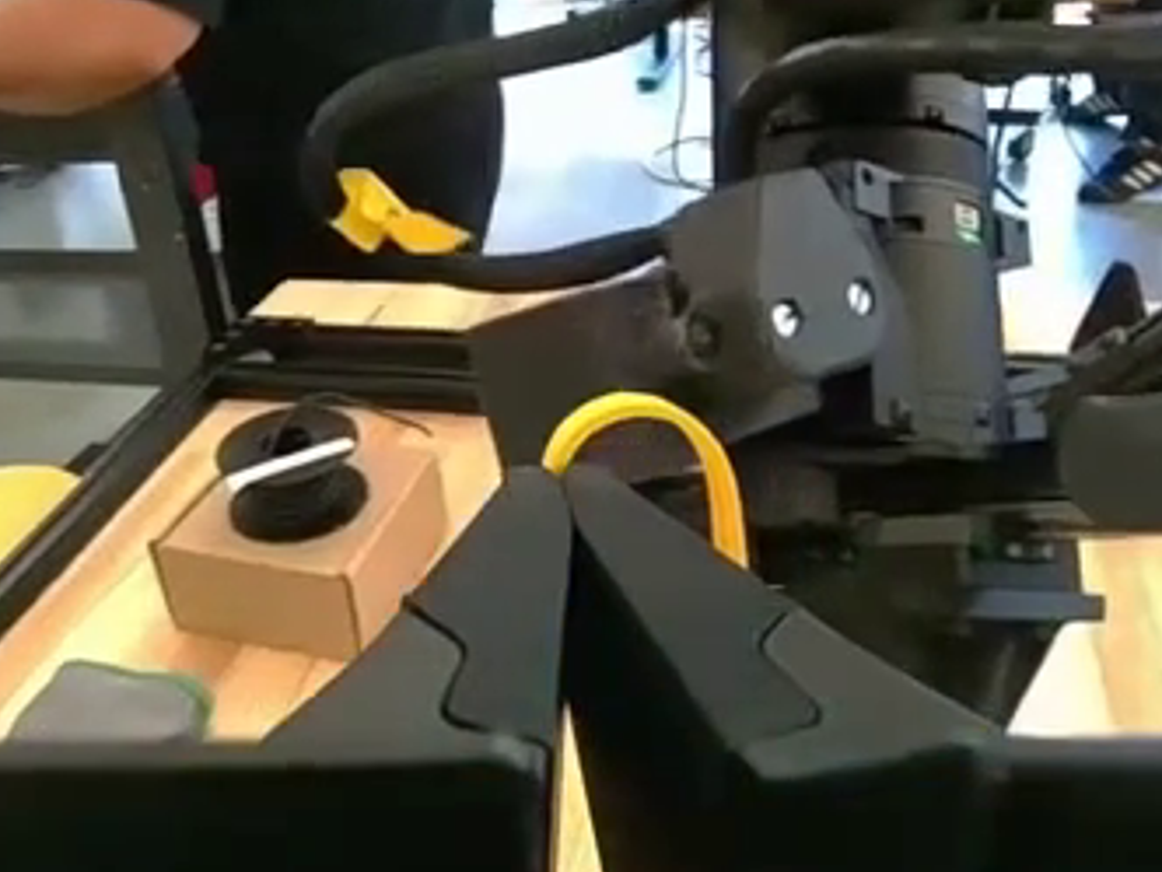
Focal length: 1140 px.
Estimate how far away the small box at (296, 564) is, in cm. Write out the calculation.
Actual span ≈ 14.4 cm
Endpoints: (172, 621), (443, 498)
Span in pixels = √((443 - 172)² + (621 - 498)²) = 298 px
Distance = focal length · actual span / span in pixels = 1140 · 14.4 / 298 = 55.1 cm
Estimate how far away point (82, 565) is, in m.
0.606
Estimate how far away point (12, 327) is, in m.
2.073
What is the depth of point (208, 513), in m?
0.547
